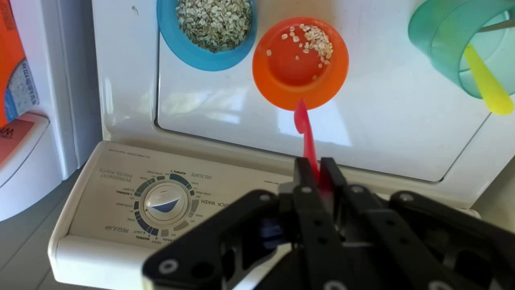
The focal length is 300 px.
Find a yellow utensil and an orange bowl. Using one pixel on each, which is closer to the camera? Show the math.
Yellow utensil: at (496, 97), depth ≈ 27.3 cm
Orange bowl: at (283, 73), depth ≈ 41.7 cm
Compare the depths: 27.3 < 41.7
Answer: yellow utensil
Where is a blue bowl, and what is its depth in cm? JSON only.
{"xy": [210, 61], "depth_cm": 39.0}
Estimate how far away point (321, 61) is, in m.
0.404
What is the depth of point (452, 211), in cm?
11.1
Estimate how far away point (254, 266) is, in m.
0.118
